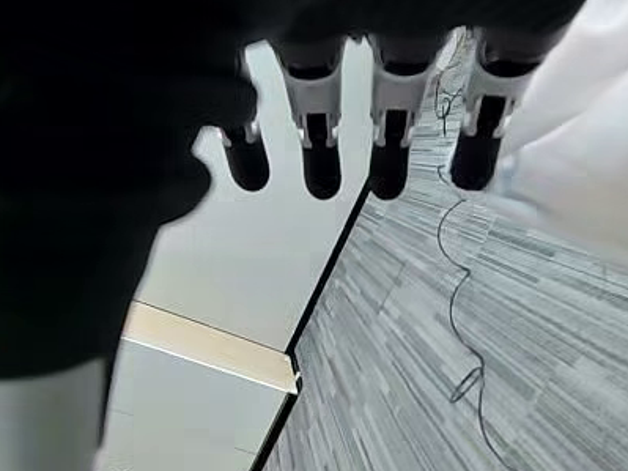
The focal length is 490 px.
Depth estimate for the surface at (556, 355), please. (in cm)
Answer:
about 90.4 cm
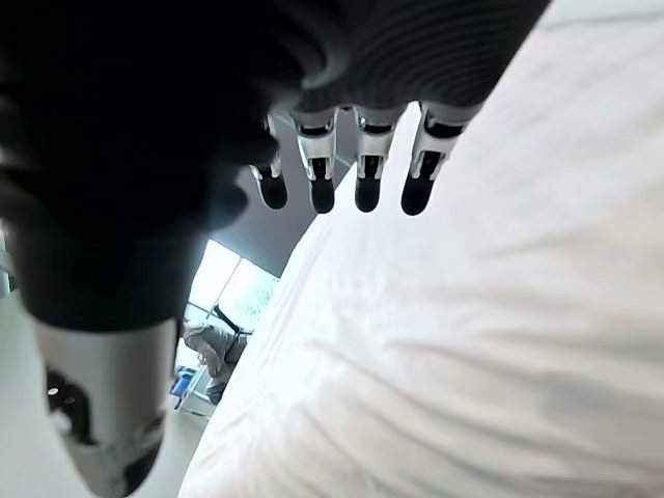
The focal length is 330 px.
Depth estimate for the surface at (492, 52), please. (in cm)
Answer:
about 7.2 cm
